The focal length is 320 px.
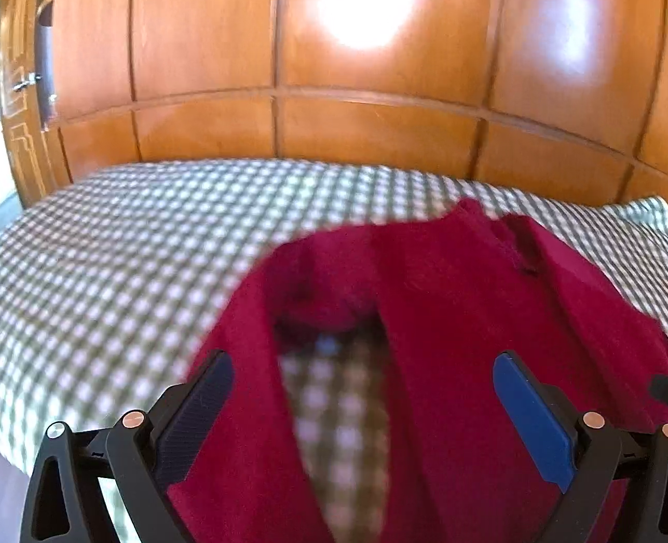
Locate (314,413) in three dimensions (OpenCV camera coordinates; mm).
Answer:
(-16, 105, 222)

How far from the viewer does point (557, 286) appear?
11.77 inches

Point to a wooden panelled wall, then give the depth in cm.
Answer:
(365, 73), 50.8 cm

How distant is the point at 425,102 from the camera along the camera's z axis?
1.693ft

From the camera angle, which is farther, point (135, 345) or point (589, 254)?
point (589, 254)

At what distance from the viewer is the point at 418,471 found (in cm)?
17.2

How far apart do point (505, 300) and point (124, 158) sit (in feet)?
2.93

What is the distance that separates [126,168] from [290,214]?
45.2 cm

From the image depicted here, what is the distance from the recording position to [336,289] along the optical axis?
27.6 centimetres

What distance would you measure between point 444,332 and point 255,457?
0.578ft

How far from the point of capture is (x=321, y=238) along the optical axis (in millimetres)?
340

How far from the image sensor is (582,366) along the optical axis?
231 millimetres

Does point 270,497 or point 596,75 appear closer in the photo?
point 270,497

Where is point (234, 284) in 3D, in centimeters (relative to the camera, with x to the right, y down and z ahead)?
(-10.4, 1.4, 32.6)

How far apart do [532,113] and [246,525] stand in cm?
70.5

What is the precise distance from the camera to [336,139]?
58.7cm

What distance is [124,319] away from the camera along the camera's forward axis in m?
0.28

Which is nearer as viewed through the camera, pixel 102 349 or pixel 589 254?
pixel 102 349
